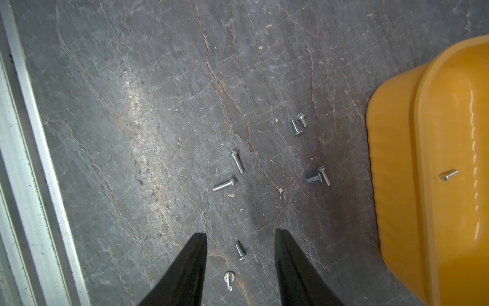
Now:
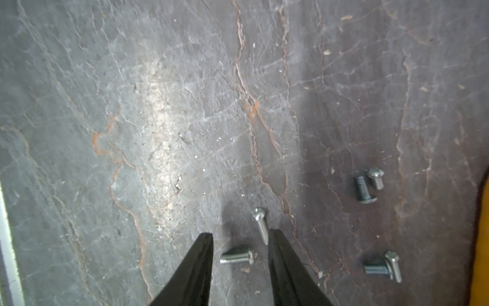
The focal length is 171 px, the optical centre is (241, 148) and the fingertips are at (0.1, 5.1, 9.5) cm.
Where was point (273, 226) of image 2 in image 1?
[245, 162]
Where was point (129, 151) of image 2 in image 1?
[143, 125]
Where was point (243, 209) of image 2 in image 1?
[224, 153]
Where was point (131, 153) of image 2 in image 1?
[145, 126]
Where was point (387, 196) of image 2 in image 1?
[312, 132]
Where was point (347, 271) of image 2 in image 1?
[297, 185]
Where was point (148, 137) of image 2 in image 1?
[154, 114]
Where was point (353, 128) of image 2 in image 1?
[284, 91]
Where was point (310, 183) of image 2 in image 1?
[263, 130]
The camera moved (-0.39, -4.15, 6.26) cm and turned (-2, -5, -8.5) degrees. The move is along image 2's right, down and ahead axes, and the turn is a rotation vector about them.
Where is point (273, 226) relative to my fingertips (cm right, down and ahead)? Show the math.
Match in image 1: (245, 162)
Lens distortion: small
With the camera's turn undone = (245, 162) rotated by (2, 5, 8.5) degrees = (258, 158)
Parallax in y = 158 − 226 = -68 px
Pixels from centre = 158 − 148 = 10 px
Depth = (focal length × move down − pixels from centre × move ahead) ÷ parallax = (171 × (-4.15) − 10 × 6.26) ÷ (-68) = (-709.65 − 62.6) ÷ (-68) = -772.25 ÷ (-68) = 11.4 cm
Right of the camera ≈ 2.2 cm
Down from the camera ≈ 4.8 cm
From the fingertips = (right, down, depth) − fingertips = (2.2, 4.8, 11.4) − (0.1, 5.1, 9.5) = (2.1, -0.3, 1.9) cm
Is that point where the fingertips would close? no
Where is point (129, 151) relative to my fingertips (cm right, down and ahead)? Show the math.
Match in image 1: (143, 125)
Lens distortion: small
With the camera's turn undone = (143, 125) rotated by (2, 5, 8.5) degrees = (166, 107)
Parallax in y = 107 − 151 = -44 px
Pixels from centre = 107 − 148 = -41 px
Depth = (focal length × move down − pixels from centre × move ahead) ÷ parallax = (171 × (-4.15) − (-41) × 6.26) ÷ (-44) = (-709.65 − (-256.66)) ÷ (-44) = -452.99 ÷ (-44) = 10.3 cm
Right of the camera = (x − centre x) × depth ÷ focal length = (129 − 241) × 10.3 ÷ 171 = -6.7 cm
Down from the camera = (y − centre y) × depth ÷ focal length = (151 − 148) × 10.3 ÷ 171 = 0.2 cm
From the fingertips = (right, down, depth) − fingertips = (-6.7, 0.2, 10.3) − (0.1, 5.1, 9.5) = (-6.8, -4.9, 0.8) cm
Is that point where the fingertips would close? no
